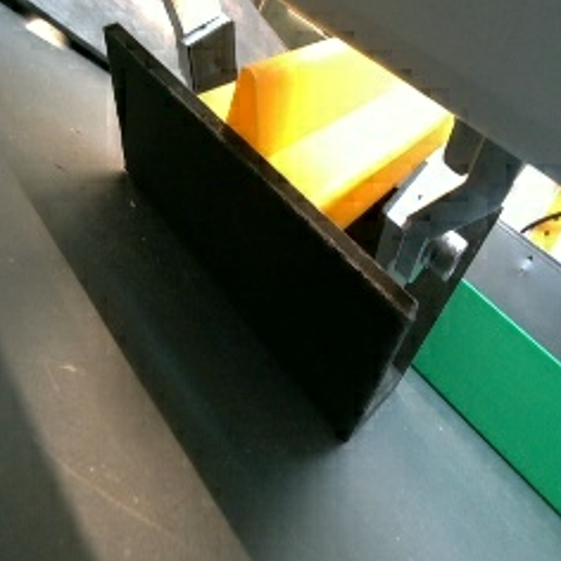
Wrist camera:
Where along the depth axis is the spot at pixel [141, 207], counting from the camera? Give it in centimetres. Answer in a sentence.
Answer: The spot at pixel [141, 207] sits 13.6 centimetres from the camera.
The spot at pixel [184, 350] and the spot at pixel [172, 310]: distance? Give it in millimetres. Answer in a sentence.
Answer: distance from the spot at pixel [184, 350] to the spot at pixel [172, 310] is roughly 13 millimetres
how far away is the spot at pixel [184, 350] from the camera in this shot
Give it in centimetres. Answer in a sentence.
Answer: From the viewpoint of this photo, the spot at pixel [184, 350] is 8.9 centimetres away.
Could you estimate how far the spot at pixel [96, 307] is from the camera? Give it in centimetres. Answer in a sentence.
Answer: Looking through the camera, the spot at pixel [96, 307] is about 7.9 centimetres away.
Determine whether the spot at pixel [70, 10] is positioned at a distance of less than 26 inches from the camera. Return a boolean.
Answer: True
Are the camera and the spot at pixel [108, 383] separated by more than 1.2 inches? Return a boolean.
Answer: True
